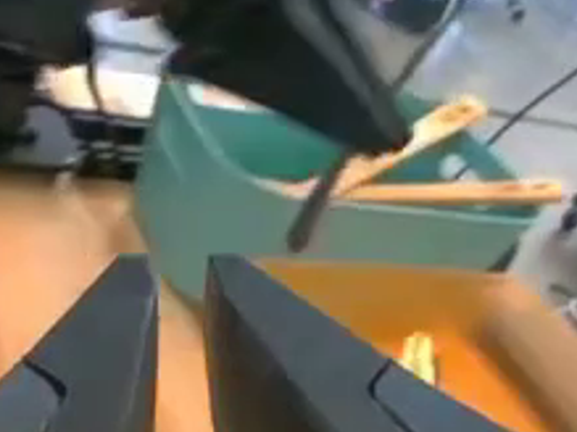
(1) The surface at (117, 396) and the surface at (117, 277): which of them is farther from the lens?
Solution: surface at (117, 277)
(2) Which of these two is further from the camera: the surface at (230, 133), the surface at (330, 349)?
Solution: surface at (230, 133)
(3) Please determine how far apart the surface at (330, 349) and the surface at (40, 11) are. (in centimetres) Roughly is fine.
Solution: 51
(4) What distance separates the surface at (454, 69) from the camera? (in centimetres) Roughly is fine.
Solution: 421
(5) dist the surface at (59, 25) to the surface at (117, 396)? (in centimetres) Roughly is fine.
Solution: 52
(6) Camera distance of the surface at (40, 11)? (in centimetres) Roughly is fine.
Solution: 54
